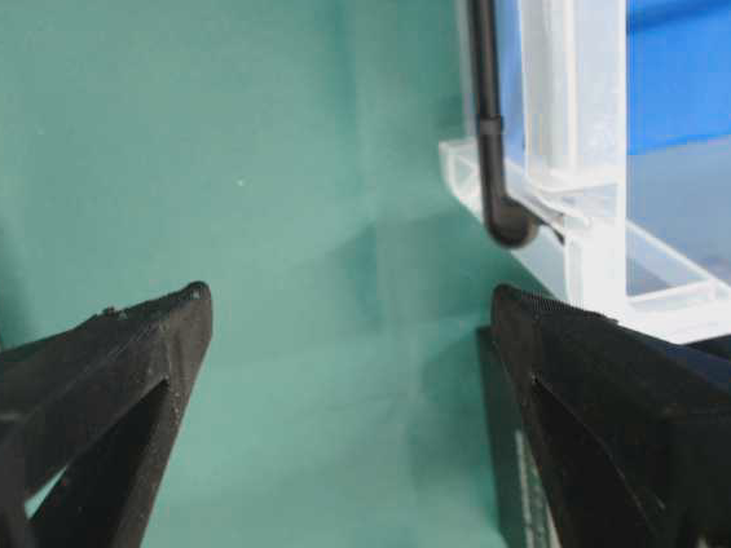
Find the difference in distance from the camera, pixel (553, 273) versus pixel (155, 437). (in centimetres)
15.8
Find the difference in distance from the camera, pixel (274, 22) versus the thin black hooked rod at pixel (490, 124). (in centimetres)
5.4
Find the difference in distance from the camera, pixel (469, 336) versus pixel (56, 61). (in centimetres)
9.3
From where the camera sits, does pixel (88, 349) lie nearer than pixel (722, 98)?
yes
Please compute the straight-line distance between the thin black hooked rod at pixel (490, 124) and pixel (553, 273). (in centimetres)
5.8
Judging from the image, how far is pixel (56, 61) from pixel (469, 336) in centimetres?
23.7
